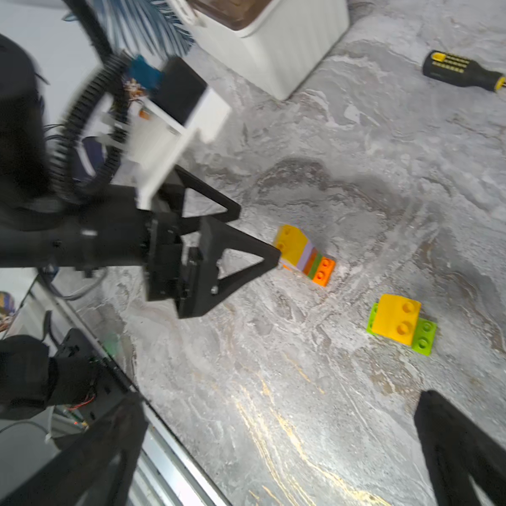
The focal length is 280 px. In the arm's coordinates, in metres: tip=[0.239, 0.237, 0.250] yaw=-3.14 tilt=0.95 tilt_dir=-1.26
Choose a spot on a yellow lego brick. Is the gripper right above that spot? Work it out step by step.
Yellow lego brick: pixel (399, 310)
Spot straight below the gripper: (374, 392)
Gap right in the image ≈ 0.038 m
Gap up in the image ≈ 0.057 m
Image right, in the arm's axes = (cos(yaw), sin(yaw)) = (cos(-3.14), sin(-3.14)) = (-1.000, -0.002)
Image up, in the arm's axes = (-sin(yaw), cos(yaw)) = (0.002, -1.000)
Move = gap right × image right + gap up × image up = 0.038 × (-1.000, -0.002) + 0.057 × (0.002, -1.000) = (-0.038, -0.057) m
Goal = tip + move = (0.239, 0.237) + (-0.038, -0.057) = (0.201, 0.180) m
Distance to move = √((-0.038)² + (-0.057)²) = 0.069 m
Lined up (within 0.02 m)? 0.069 ≥ 0.02, so no
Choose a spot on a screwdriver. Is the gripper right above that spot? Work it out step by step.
Screwdriver: pixel (458, 71)
Spot straight below the gripper: (374, 392)
Gap right in the image ≈ 0.145 m
Gap up in the image ≈ 0.338 m
Image right, in the arm's axes = (cos(yaw), sin(yaw)) = (cos(-3.14), sin(-3.14)) = (-1.000, -0.002)
Image up, in the arm's axes = (-sin(yaw), cos(yaw)) = (0.002, -1.000)
Move = gap right × image right + gap up × image up = 0.145 × (-1.000, -0.002) + 0.338 × (0.002, -1.000) = (-0.144, -0.338) m
Goal = tip + move = (0.239, 0.237) + (-0.144, -0.338) = (0.095, -0.101) m
Distance to move = √((-0.144)² + (-0.338)²) = 0.367 m
Lined up (within 0.02 m)? 0.367 ≥ 0.02, so no
